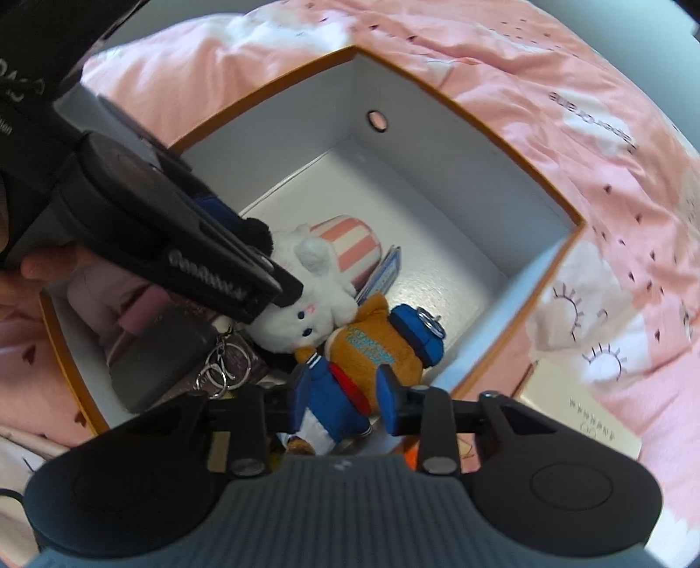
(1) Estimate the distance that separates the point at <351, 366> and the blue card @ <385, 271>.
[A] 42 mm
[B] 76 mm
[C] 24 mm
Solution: [B] 76 mm
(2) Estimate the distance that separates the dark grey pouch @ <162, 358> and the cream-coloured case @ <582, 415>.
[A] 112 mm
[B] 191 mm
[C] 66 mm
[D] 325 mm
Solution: [D] 325 mm
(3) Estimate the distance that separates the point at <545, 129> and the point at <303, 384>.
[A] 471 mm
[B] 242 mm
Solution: [A] 471 mm
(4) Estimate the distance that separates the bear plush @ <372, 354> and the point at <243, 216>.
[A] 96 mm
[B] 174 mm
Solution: [B] 174 mm
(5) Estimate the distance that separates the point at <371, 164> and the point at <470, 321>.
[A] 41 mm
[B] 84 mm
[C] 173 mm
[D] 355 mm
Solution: [C] 173 mm
